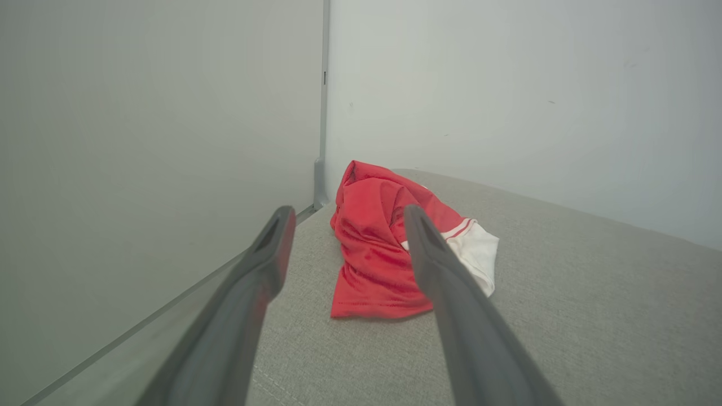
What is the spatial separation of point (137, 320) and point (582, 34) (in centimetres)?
103.5

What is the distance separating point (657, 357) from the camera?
22.0 cm

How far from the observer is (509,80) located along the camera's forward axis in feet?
2.03

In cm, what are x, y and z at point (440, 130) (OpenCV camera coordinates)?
(22.0, -16.7, 73.7)

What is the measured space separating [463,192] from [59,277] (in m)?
0.65

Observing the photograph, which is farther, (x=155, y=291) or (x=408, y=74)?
(x=408, y=74)

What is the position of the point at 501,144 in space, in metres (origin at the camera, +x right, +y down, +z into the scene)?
(0.352, -0.119, 0.673)

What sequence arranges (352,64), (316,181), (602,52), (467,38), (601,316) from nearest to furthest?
(601,316), (602,52), (467,38), (352,64), (316,181)

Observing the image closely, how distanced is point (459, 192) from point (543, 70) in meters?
0.35

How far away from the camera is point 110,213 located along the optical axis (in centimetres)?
42.9

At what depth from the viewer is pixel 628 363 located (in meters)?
0.22

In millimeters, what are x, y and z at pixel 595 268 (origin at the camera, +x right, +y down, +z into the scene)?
(283, 90, 317)

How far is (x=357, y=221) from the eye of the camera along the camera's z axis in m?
0.29

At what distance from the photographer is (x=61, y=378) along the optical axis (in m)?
0.40

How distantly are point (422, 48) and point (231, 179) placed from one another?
56.5 centimetres

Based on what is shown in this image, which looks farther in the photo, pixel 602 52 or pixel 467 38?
pixel 467 38

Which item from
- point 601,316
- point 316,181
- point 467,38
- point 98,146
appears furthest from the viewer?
point 316,181

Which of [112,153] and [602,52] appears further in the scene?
[602,52]

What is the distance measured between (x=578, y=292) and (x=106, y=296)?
2.250 feet

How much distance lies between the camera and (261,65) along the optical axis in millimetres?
626

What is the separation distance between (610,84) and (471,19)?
0.32m

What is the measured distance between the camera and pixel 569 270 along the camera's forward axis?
1.032ft

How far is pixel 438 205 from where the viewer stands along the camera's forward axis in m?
0.40
